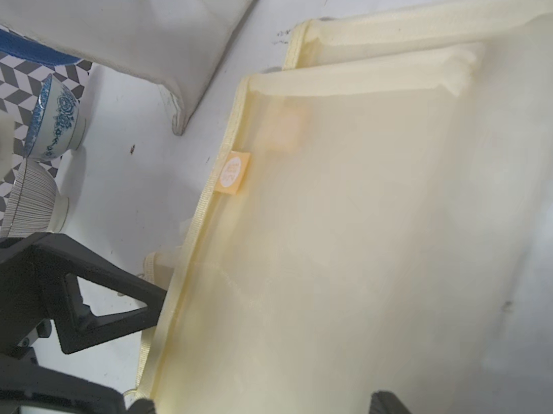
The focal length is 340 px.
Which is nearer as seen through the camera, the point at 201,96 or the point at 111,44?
the point at 111,44

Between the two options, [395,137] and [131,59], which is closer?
[395,137]

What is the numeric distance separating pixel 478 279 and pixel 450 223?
16mm

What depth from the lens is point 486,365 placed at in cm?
9.2

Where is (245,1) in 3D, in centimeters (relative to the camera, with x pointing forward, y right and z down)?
(21.1, -2.0, -11.7)

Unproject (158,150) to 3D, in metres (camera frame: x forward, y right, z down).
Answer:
(0.271, -0.097, -0.043)

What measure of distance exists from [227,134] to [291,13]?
7.1 centimetres

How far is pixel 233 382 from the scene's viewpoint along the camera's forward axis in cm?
14.6

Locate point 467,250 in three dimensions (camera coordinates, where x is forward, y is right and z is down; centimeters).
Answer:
(10.1, 5.3, 1.2)

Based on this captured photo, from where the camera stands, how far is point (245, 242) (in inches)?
6.31

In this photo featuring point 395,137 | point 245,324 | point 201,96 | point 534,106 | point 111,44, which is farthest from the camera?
point 201,96

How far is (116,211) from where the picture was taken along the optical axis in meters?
0.299

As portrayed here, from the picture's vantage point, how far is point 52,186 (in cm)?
39.9

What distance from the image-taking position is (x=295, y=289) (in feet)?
0.442

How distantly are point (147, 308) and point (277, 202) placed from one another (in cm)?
9.3

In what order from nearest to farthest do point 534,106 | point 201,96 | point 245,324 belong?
1. point 534,106
2. point 245,324
3. point 201,96

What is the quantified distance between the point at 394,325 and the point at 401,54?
88mm

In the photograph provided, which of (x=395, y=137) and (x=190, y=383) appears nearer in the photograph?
(x=395, y=137)

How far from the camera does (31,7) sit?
0.551ft

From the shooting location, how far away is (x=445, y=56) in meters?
0.118

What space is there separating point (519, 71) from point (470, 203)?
0.037 m

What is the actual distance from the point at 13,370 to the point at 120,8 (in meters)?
0.179

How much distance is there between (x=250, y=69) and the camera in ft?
0.678
